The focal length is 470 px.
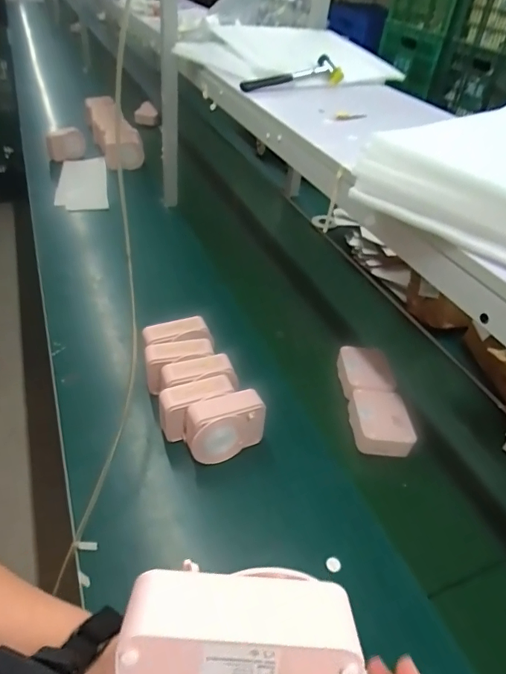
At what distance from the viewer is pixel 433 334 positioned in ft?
3.662

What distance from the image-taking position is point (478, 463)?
932mm

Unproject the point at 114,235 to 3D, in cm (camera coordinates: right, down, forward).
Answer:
(-40.0, -29.3, 134.7)

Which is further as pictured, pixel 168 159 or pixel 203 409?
pixel 168 159

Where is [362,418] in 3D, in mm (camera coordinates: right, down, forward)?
(196, 145, 832)

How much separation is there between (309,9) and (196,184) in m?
0.597

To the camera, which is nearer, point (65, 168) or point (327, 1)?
point (327, 1)

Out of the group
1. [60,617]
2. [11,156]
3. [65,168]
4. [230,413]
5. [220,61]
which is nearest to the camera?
[60,617]

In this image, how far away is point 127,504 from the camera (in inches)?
30.62

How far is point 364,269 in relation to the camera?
4.172ft

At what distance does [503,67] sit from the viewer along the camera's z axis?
61.79 inches

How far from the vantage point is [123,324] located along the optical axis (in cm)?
101.4

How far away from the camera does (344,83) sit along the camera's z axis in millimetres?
995

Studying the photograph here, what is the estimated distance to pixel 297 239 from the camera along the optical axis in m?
1.441

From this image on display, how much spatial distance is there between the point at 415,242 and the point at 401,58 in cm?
173.7

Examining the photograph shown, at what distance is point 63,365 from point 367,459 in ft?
2.003

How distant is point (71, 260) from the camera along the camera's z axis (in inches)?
48.80

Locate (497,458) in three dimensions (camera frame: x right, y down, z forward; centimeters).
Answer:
(47.3, 23.5, 90.3)

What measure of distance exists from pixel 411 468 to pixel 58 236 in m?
1.140

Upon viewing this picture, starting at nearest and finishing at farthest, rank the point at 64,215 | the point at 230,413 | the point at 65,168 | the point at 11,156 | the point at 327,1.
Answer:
the point at 230,413 → the point at 327,1 → the point at 64,215 → the point at 65,168 → the point at 11,156

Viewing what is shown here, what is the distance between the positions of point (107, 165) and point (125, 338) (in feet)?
2.819

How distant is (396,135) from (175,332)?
1.664 ft

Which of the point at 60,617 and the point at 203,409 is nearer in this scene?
the point at 60,617
